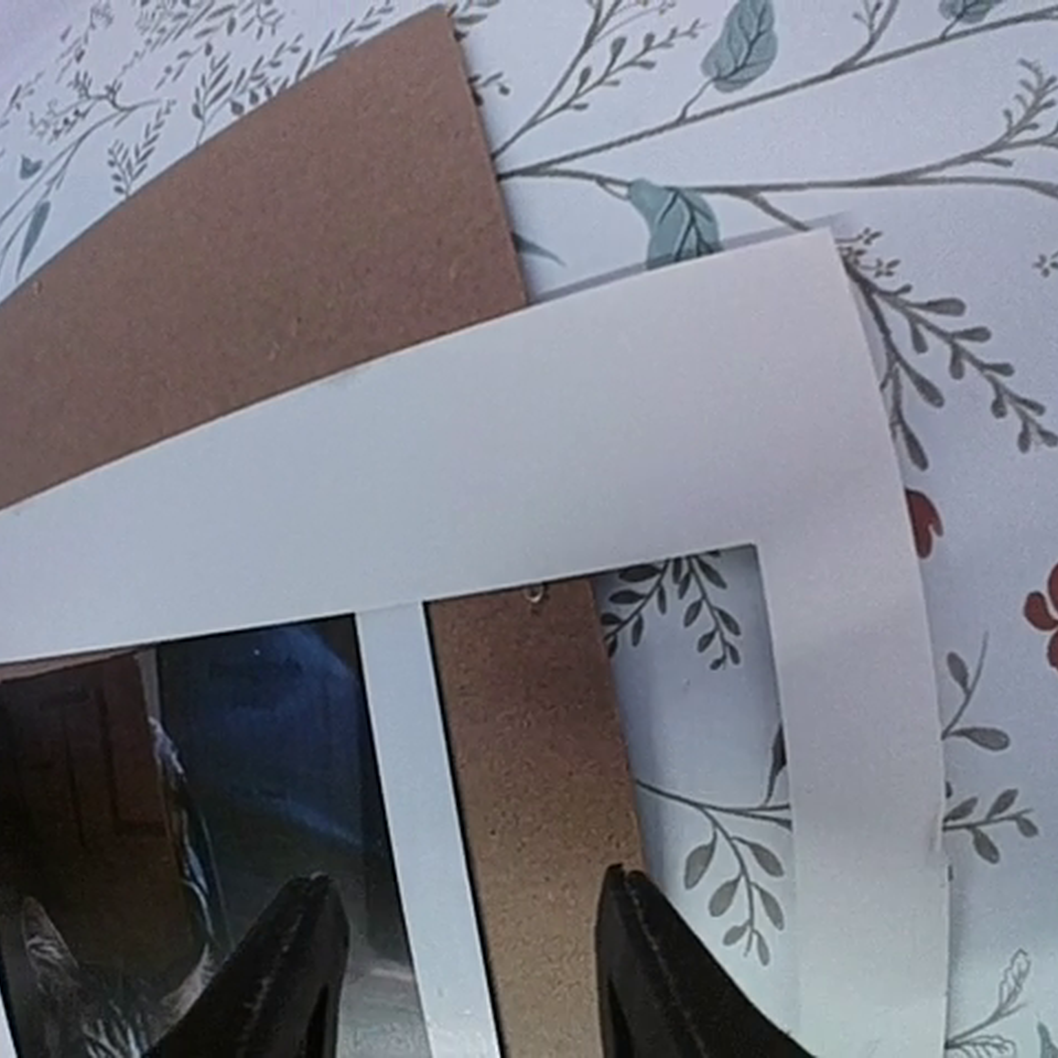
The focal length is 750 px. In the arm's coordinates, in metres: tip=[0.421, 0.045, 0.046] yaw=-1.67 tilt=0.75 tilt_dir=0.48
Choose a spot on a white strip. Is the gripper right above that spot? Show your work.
White strip: pixel (400, 677)
Where the gripper would land: (549, 851)
Offset right in the image ≈ -0.029 m
Offset up in the image ≈ 0.030 m
Image right, in the arm's axes = (cos(yaw), sin(yaw)) = (cos(-1.67), sin(-1.67)) = (-0.099, -0.995)
Image up, in the arm's axes = (-sin(yaw), cos(yaw)) = (0.995, -0.099)
Move = offset right × image right + offset up × image up = -0.029 × (-0.099, -0.995) + 0.030 × (0.995, -0.099) = (0.033, 0.026) m
Target = tip + move = (0.421, 0.045) + (0.033, 0.026) = (0.454, 0.071) m
Length of the move = √(0.033² + 0.026²) = 0.042 m
Lined up (within 0.02 m)? 0.042 ≥ 0.02, so no
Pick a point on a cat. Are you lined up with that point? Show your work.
Cat: pixel (102, 1012)
Where the gripper would land: (549, 851)
Offset right in the image ≈ -0.138 m
Offset up in the image ≈ -0.076 m
Image right, in the arm's axes = (cos(yaw), sin(yaw)) = (cos(-1.67), sin(-1.67)) = (-0.099, -0.995)
Image up, in the arm's axes = (-sin(yaw), cos(yaw)) = (0.995, -0.099)
Move = offset right × image right + offset up × image up = -0.138 × (-0.099, -0.995) + (-0.076) × (0.995, -0.099) = (-0.062, 0.145) m
Target = tip + move = (0.421, 0.045) + (-0.062, 0.145) = (0.359, 0.190) m
Length of the move = √((-0.062)² + 0.145²) = 0.158 m
Lined up (within 0.02 m)? 0.158 ≥ 0.02, so no
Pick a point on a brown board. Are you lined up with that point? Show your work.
Brown board: pixel (331, 236)
Where the gripper would land: (549, 851)
Offset right in the image ≈ -0.047 m
Offset up in the image ≈ 0.129 m
Image right, in the arm's axes = (cos(yaw), sin(yaw)) = (cos(-1.67), sin(-1.67)) = (-0.099, -0.995)
Image up, in the arm's axes = (-sin(yaw), cos(yaw)) = (0.995, -0.099)
Move = offset right × image right + offset up × image up = -0.047 × (-0.099, -0.995) + 0.129 × (0.995, -0.099) = (0.133, 0.034) m
Target = tip + move = (0.421, 0.045) + (0.133, 0.034) = (0.554, 0.079) m
Length of the move = √(0.133² + 0.034²) = 0.137 m
Lined up (within 0.02 m)? 0.137 ≥ 0.02, so no
